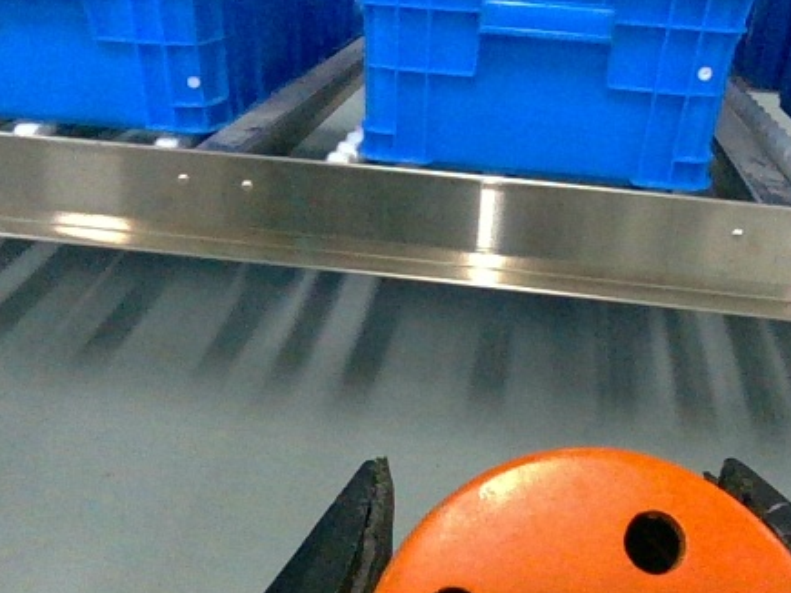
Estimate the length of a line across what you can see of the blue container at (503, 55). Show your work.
True size: about 30.3 cm
Edges: (367, 42), (726, 77)
Apparent size = sqrt((726 - 367)^2 + (77 - 42)^2) = 361 px
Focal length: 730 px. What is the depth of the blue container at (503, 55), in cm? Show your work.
Distance = focal length * true size / apparent size = 730 * 30.3 / 361 = 61.3 cm
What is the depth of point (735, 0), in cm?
56.5
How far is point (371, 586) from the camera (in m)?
0.076
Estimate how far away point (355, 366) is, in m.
0.950
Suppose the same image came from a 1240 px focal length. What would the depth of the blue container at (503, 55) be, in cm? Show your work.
Distance = focal length * true size / apparent size = 1240 * 30.3 / 361 = 104.1 cm
